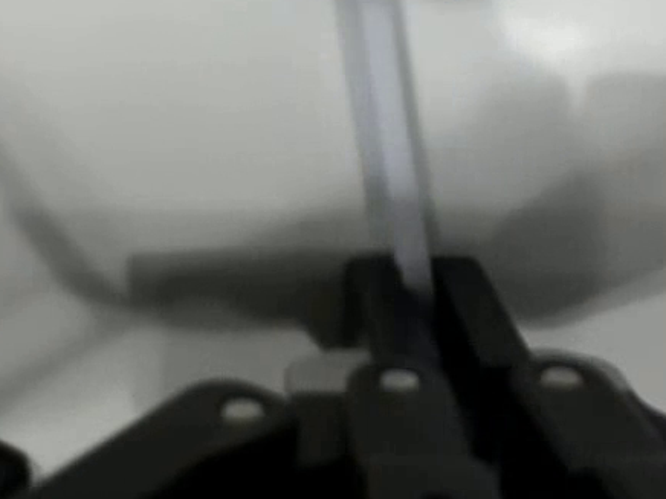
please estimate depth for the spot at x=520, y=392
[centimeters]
The spot at x=520, y=392 has a depth from the camera of 13.1 cm.

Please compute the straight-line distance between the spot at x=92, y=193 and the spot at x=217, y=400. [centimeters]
In the real scene, the spot at x=92, y=193 and the spot at x=217, y=400 are separated by 6.0 cm, point to point.

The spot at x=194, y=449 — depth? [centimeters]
Measured from the camera, the spot at x=194, y=449 is 11.3 cm away.

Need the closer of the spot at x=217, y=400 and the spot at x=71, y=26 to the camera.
Between the spot at x=71, y=26 and the spot at x=217, y=400, the nearer to the camera turns out to be the spot at x=217, y=400.

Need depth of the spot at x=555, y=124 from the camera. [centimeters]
Judging by eye, the spot at x=555, y=124 is 17.0 cm from the camera.

